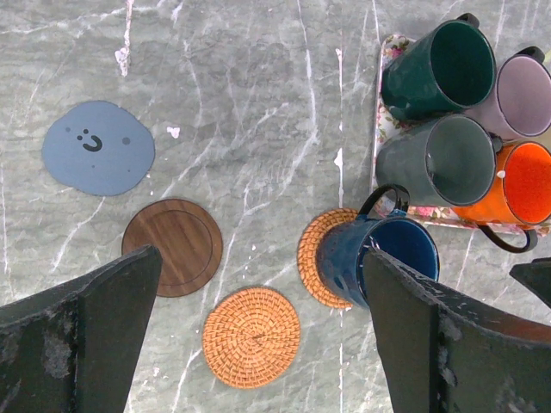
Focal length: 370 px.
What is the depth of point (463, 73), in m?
0.402
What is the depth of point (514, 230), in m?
0.493
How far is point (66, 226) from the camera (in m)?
0.317
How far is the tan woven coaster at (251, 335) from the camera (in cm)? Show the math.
Actual span ~ 9.8 cm
Edge pixels: (209, 366), (293, 310)
Apparent span = sqrt((293 - 209)**2 + (366 - 310)**2) = 101 px
Depth = focal length * actual span / apparent span = 370 * 9.8 / 101 = 35.9 cm
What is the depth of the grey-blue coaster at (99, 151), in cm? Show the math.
Actual span ~ 8.0 cm
Edge pixels: (79, 188), (120, 108)
Apparent span = sqrt((120 - 79)**2 + (188 - 108)**2) = 90 px
Depth = focal length * actual span / apparent span = 370 * 8.0 / 90 = 32.9 cm
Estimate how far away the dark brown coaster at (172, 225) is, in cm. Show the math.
Actual span ~ 8.9 cm
Edge pixels: (144, 208), (206, 281)
Apparent span = sqrt((206 - 144)**2 + (281 - 208)**2) = 96 px
Depth = focal length * actual span / apparent span = 370 * 8.9 / 96 = 34.3 cm
